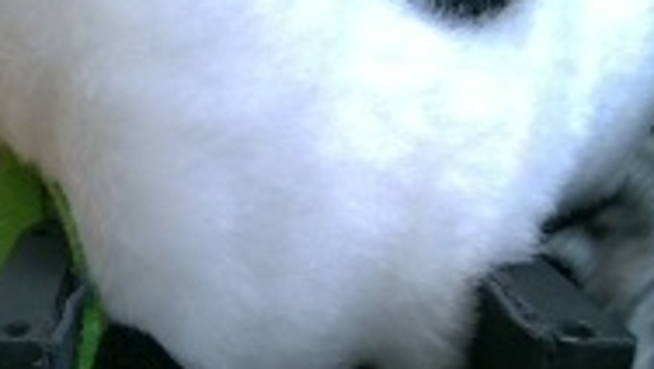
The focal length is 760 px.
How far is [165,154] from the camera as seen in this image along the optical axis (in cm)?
8.0

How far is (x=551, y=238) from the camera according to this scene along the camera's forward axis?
0.101m

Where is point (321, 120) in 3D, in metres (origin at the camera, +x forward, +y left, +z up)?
(0.080, 0.001, 0.006)

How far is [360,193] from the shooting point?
0.083 meters

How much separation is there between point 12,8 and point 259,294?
0.042 m

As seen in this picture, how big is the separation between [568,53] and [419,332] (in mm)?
36

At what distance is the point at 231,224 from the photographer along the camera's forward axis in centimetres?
8.2

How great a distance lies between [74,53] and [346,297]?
0.128ft

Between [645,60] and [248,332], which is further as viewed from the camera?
[645,60]

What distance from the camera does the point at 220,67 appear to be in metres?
0.077

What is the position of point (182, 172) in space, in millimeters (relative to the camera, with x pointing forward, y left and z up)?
(80, 16, 1)

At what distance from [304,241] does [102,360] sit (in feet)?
0.082

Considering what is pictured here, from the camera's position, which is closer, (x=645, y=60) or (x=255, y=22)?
(x=255, y=22)

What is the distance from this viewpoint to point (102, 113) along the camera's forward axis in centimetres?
8.0

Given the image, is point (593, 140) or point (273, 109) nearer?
point (273, 109)

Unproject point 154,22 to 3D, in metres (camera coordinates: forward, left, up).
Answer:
(0.076, 0.018, 0.016)

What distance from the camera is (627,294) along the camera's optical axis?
0.358ft

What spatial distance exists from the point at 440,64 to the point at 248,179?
23mm

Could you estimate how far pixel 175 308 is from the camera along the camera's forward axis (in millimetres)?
76

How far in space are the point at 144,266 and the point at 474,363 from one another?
38 millimetres

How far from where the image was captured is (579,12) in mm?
92
